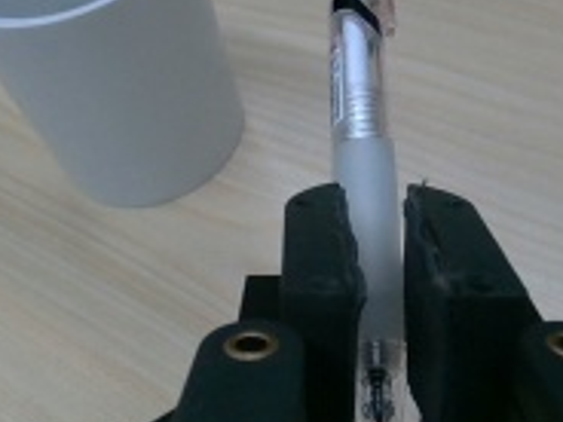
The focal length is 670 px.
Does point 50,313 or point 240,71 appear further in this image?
point 240,71

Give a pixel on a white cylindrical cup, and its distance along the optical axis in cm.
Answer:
[90,38], 20.4 cm

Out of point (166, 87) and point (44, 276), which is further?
point (44, 276)

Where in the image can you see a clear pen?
(359, 59)

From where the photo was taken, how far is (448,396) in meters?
0.078

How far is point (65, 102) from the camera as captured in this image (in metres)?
0.226

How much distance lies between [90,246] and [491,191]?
0.157m

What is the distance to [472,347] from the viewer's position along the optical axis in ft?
0.248

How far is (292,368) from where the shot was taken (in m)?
0.068

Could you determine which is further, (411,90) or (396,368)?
(411,90)

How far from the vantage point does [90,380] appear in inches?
9.15

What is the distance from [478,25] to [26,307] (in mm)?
229

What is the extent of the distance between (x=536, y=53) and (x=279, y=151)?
12.2 centimetres

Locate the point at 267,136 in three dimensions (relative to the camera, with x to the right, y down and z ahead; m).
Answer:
(-0.005, -0.032, 0.285)

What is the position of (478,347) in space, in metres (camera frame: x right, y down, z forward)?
(0.023, 0.016, 0.076)

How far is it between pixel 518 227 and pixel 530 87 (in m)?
0.073

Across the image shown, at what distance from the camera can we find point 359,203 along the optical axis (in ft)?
0.340

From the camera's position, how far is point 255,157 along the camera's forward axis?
0.279m

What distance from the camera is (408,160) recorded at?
0.264m
